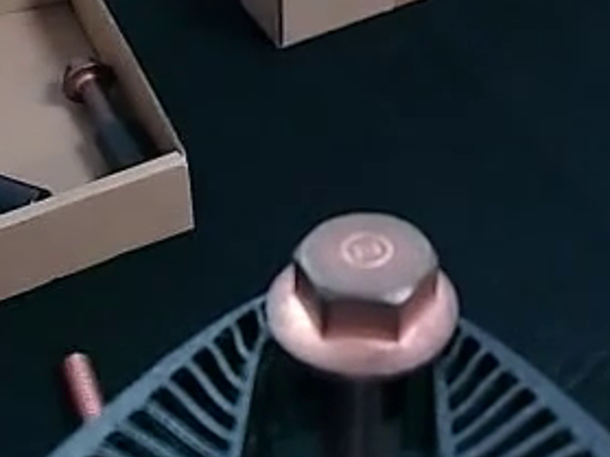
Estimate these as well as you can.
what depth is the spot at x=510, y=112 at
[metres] 0.466 metres
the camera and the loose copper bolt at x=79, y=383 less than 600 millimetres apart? yes
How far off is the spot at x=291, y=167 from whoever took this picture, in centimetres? 44.6 centimetres
